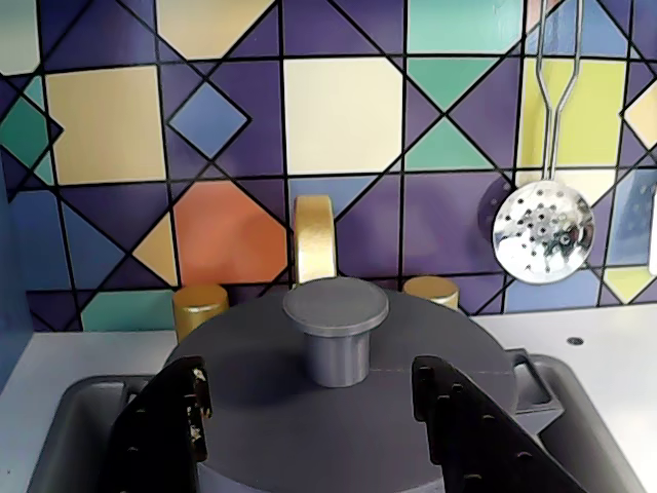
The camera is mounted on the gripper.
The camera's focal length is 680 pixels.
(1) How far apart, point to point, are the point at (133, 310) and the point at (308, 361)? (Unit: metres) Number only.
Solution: 0.21
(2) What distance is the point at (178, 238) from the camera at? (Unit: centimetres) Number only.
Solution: 34
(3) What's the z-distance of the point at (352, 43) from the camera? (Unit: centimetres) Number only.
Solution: 31
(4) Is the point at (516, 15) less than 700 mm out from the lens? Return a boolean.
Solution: True
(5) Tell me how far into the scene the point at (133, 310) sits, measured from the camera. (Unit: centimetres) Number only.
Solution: 36
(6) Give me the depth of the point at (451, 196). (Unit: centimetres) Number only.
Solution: 34
